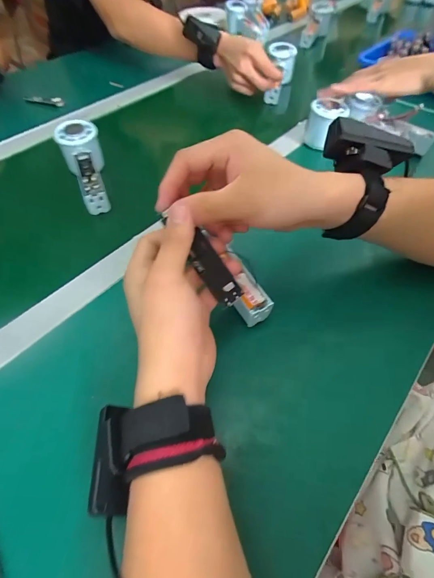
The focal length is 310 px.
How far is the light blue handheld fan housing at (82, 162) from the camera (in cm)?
45.1
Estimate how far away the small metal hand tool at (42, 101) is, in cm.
62.5
